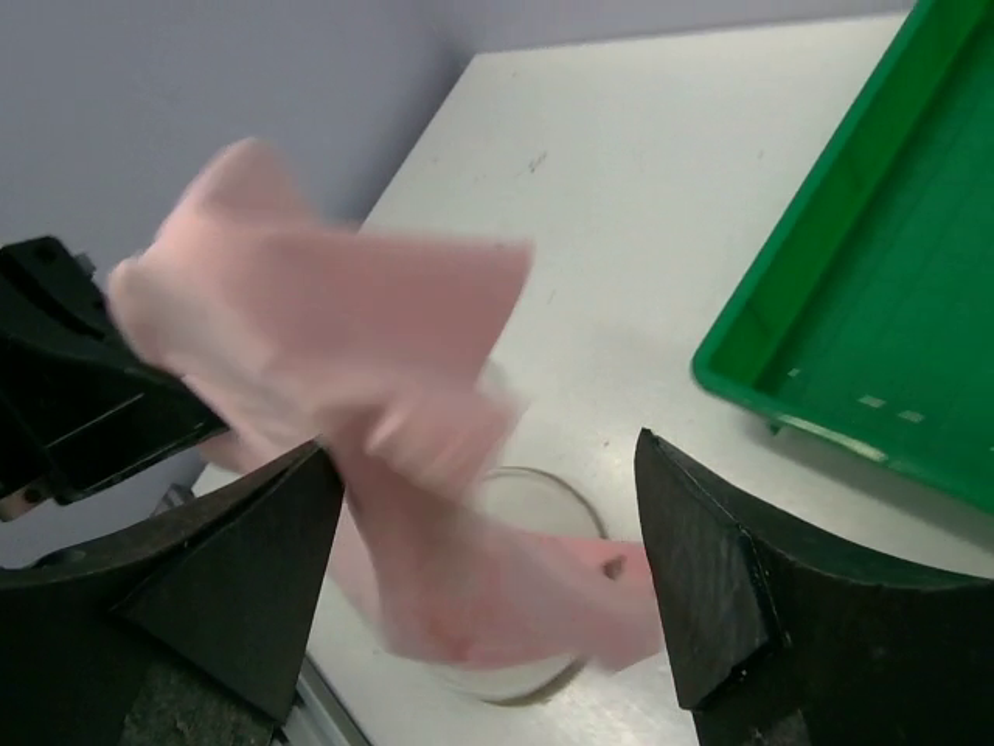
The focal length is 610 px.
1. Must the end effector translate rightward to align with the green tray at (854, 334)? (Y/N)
Y
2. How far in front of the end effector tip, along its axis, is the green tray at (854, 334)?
around 18.8 centimeters
